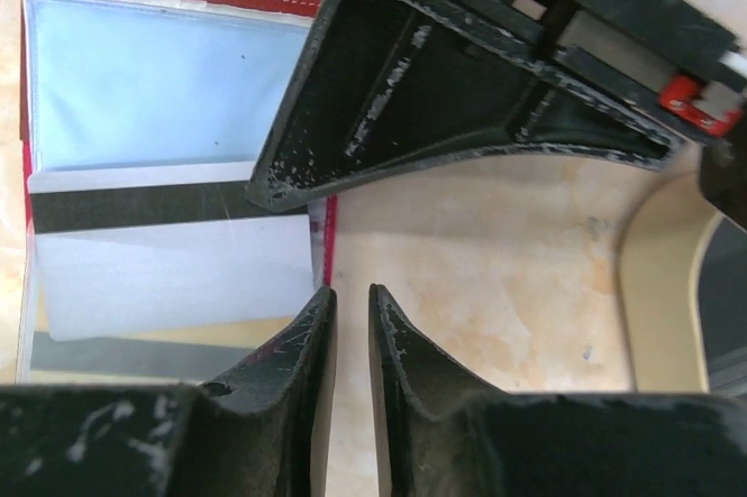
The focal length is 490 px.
> Which of the gripper's sides, right or left, faces the gold-tan card near (170, 334) from the wrist camera's view?
left
> If someone accidentally deleted half the image and the gold-tan card near (170, 334) survived, which half went, left or right?
right
